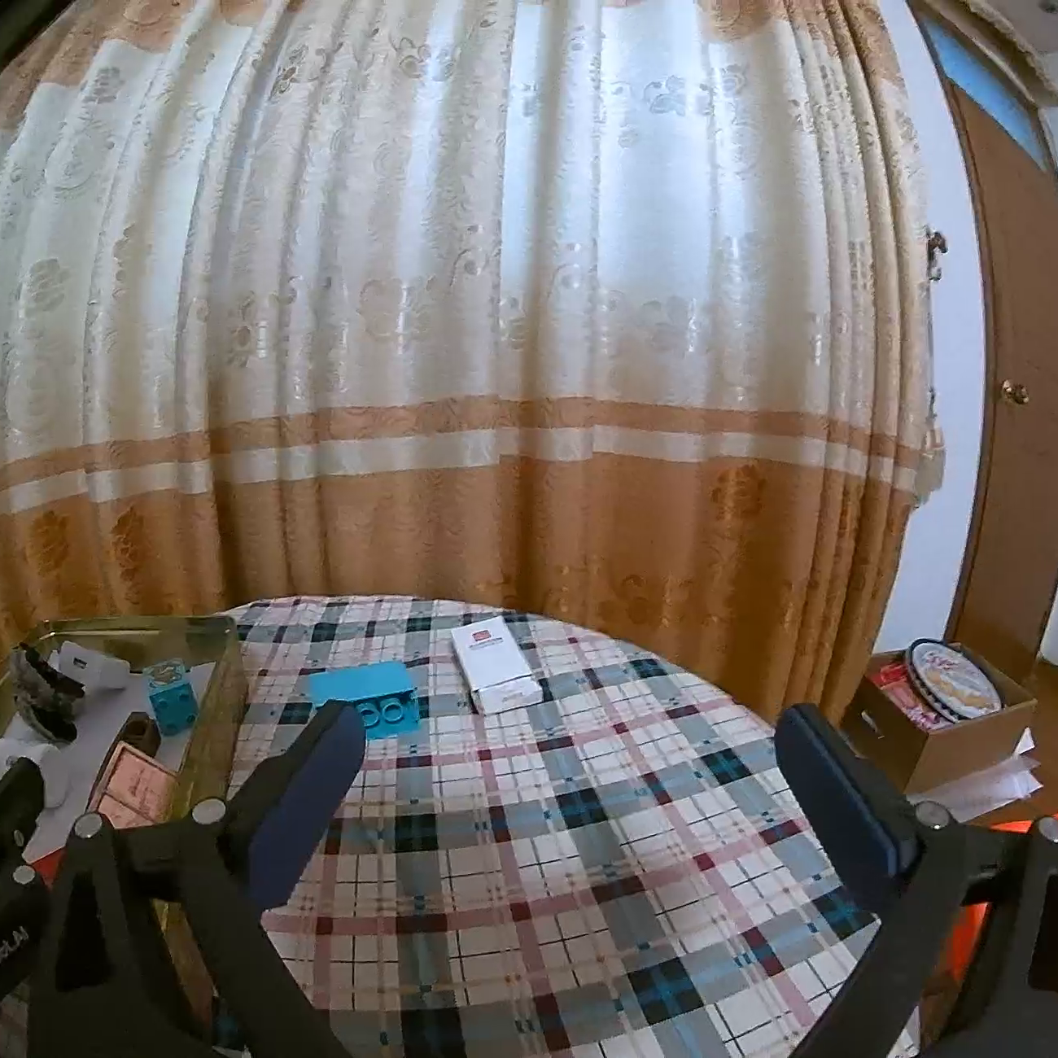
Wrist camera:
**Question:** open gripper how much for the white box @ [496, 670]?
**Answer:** Maybe 1.6 inches.

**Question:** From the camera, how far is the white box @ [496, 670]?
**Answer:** Looks like 12.3 inches.

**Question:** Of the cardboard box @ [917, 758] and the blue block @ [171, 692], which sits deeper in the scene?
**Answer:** The cardboard box lies farther out.

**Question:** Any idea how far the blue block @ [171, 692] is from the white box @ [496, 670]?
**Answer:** It's about 8.4 inches.

